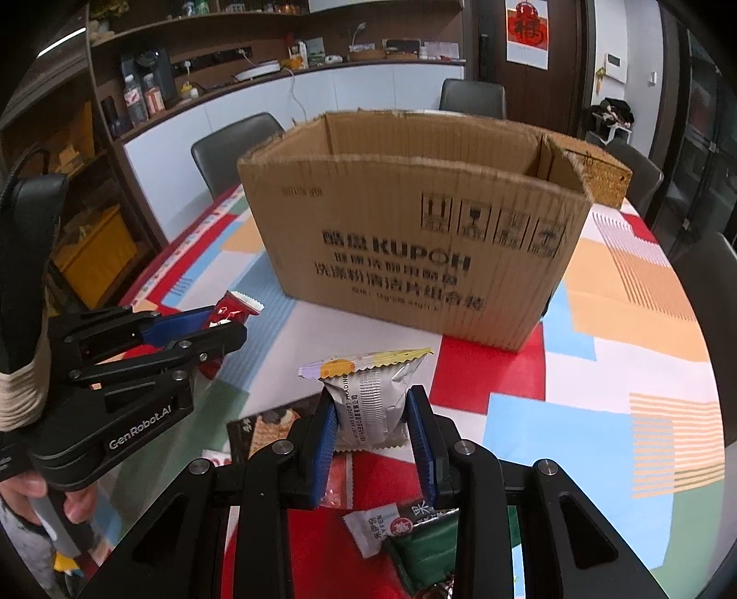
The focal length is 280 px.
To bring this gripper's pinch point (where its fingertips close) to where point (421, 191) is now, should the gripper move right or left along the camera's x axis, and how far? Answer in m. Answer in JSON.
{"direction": "right", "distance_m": 0.025}

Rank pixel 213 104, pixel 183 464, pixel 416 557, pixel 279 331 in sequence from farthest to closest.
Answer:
pixel 213 104 > pixel 279 331 > pixel 183 464 > pixel 416 557

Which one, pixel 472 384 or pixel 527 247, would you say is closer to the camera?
pixel 527 247

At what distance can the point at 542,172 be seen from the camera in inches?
7.83

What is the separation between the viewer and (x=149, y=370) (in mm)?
91

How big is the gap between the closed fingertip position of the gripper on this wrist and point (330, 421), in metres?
0.039

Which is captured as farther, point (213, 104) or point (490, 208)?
point (213, 104)

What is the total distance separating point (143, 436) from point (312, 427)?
6.3 centimetres

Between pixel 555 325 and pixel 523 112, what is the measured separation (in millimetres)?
2368

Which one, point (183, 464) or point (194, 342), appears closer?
point (194, 342)

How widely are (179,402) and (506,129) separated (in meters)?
0.306

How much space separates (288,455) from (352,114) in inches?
11.80

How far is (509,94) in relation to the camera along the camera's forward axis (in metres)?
1.517

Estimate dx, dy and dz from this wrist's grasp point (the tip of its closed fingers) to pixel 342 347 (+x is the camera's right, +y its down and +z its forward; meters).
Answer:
(-0.028, -0.011, 0.114)

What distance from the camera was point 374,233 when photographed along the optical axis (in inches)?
6.95

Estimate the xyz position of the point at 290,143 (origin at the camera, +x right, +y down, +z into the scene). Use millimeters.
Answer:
(-74, -158, 215)

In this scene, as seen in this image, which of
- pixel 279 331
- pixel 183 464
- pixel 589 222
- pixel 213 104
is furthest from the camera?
pixel 213 104

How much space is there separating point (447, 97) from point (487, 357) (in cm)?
164.5

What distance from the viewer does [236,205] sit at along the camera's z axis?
44.5 centimetres

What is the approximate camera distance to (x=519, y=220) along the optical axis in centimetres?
13.0

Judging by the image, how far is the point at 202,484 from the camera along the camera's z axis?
5.4 cm

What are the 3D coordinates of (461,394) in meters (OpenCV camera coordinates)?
(0.068, 0.059, 0.206)

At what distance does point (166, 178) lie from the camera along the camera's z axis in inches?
28.82

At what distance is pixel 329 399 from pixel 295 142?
234 mm

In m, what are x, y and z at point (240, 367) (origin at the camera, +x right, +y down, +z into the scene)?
(-0.121, 0.046, 0.237)

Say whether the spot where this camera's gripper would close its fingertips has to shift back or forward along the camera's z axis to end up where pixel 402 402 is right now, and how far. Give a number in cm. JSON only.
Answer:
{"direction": "back", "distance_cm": 2.2}

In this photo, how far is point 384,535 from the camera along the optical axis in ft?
0.436
